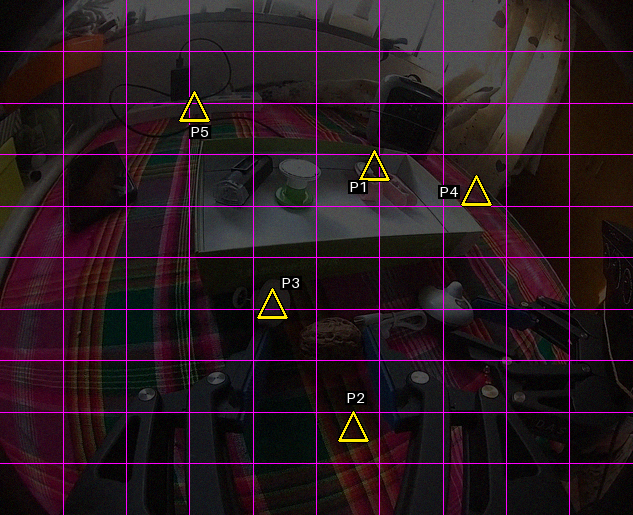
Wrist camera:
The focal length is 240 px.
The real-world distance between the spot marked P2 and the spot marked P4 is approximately 46 cm.
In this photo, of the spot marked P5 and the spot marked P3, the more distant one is the spot marked P5.
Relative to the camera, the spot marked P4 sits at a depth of 38 cm.
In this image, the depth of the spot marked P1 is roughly 25 cm.
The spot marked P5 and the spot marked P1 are 33 cm apart.
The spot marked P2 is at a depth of 11 cm.
